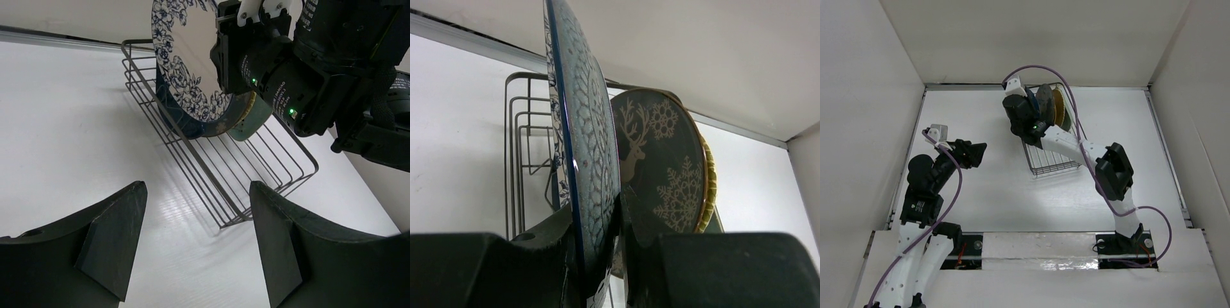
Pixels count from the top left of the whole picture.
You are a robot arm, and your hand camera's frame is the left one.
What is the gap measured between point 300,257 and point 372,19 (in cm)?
16.7

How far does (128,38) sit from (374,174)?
2.696 ft

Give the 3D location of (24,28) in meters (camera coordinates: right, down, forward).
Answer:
(-0.380, -0.268, 0.517)

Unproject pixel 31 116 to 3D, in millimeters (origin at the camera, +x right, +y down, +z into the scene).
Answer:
(-304, -72, 429)

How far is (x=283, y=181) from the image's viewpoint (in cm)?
60.1

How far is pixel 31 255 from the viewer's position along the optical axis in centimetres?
5.3

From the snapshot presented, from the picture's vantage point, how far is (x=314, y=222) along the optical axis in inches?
3.25

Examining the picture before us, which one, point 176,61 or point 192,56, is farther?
point 176,61

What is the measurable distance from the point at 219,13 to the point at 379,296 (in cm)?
25.9

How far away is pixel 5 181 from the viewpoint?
0.35 m

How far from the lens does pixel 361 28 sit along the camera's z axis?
163mm

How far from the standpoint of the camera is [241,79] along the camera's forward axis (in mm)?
279

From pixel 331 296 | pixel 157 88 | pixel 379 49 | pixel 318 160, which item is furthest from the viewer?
pixel 318 160

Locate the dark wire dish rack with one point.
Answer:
(256, 173)

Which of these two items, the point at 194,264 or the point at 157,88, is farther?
the point at 157,88

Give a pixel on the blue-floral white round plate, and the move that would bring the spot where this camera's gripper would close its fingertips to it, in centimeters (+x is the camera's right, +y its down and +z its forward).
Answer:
(186, 57), offset (-2.8, -17.7, 25.4)

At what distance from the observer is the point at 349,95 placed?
7.63 inches

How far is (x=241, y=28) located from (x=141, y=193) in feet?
0.61

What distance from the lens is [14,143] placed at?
0.39m
